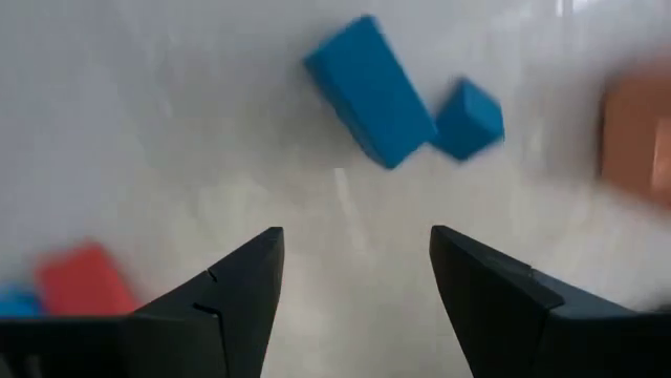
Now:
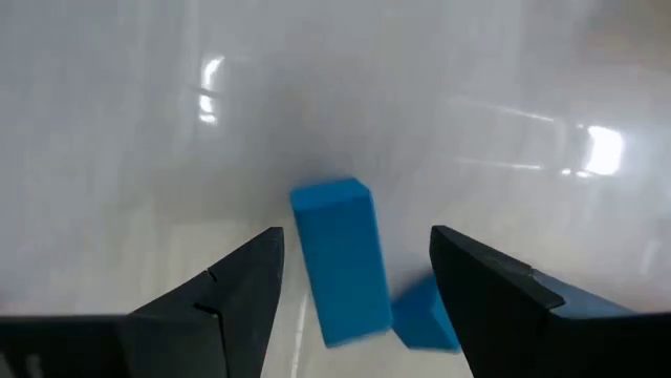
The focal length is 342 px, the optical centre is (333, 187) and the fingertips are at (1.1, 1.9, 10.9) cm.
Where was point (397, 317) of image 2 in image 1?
[441, 131]
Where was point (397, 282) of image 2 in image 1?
[432, 99]
